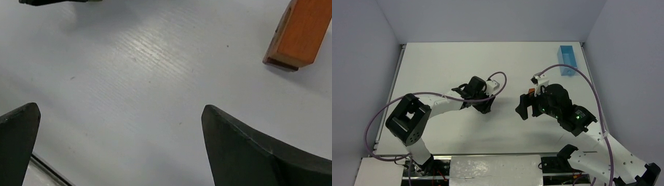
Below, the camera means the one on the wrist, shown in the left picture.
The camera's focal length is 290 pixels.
The orange-brown block located at 302,29 is located 7.2 inches from the end effector's fingertips.
